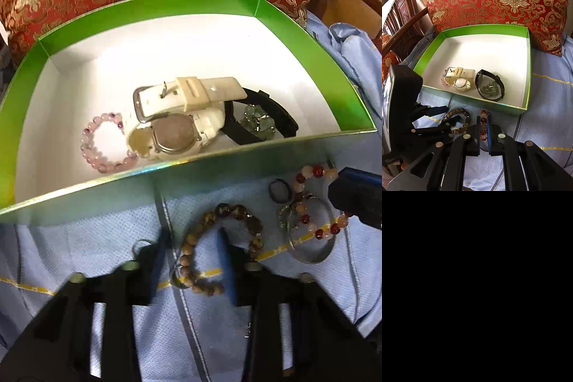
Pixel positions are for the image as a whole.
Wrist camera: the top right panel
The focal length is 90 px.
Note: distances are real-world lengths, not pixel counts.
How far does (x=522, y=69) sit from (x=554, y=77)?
0.090m

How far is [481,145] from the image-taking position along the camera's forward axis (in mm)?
162

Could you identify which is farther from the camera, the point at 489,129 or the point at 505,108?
the point at 505,108

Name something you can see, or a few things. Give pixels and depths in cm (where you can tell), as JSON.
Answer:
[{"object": "brown bead bracelet", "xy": [459, 114]}, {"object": "blue cloth", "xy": [551, 110], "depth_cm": 14.2}, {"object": "red-and-white bead bracelet", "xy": [483, 125]}, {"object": "black watch", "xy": [489, 87], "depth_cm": 19.0}, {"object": "red patterned cushion", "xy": [500, 13]}, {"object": "white watch", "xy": [460, 82], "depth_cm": 20.8}]

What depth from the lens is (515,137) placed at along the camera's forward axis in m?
0.149

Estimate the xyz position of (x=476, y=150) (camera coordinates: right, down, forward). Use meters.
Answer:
(-0.002, 0.049, 0.069)

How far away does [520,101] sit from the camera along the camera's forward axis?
0.560 ft

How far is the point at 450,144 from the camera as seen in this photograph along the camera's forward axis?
0.073 metres

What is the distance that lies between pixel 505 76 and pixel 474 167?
217 mm

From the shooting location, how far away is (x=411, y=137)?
83 mm

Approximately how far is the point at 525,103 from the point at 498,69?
0.417 feet

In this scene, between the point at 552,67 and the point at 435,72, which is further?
the point at 435,72

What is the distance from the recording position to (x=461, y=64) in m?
0.251

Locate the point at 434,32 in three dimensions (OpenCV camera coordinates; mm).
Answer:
(-211, -294, 315)

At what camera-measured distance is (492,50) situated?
241mm

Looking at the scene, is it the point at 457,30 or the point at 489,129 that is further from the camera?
the point at 457,30

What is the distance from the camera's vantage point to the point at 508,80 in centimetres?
19.4

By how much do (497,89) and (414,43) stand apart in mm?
367
